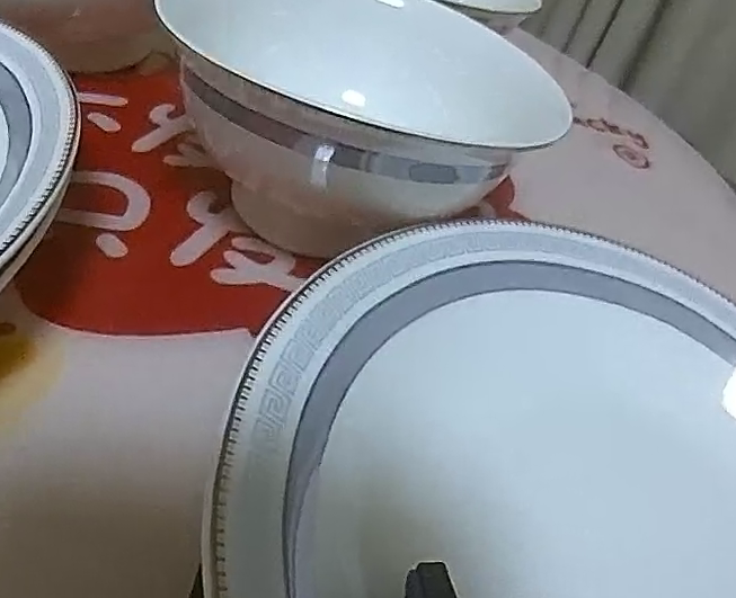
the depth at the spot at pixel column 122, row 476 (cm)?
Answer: Somewhere near 15.4 cm.
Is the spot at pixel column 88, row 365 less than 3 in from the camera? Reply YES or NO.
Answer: NO
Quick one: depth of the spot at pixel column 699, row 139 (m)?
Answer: Its depth is about 1.242 m.
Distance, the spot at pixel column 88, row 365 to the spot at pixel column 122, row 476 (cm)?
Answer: About 3.4 cm.
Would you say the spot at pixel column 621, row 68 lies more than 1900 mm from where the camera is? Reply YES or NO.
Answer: NO
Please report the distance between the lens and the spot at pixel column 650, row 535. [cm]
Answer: About 17.6 cm from the camera.
